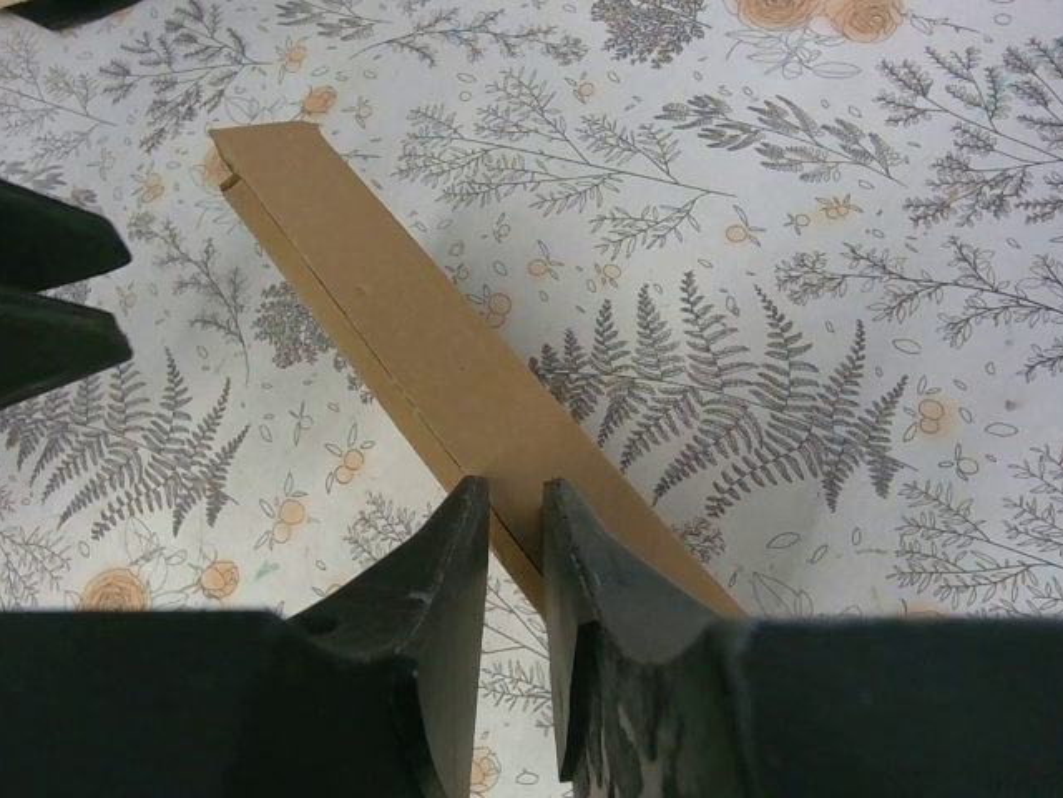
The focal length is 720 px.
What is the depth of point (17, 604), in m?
0.341
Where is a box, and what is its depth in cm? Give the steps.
Position in the image: (484, 424)
Edge pixels: (405, 435), (506, 346)
Size in pixels = √((506 - 405)² + (435 - 346)²) = 135 px
Real size ≈ 3.2 cm
Distance = focal length · real size / size in pixels = 720 · 3.2 / 135 = 17.1 cm
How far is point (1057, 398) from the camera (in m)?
0.265
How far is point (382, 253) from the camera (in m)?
0.183
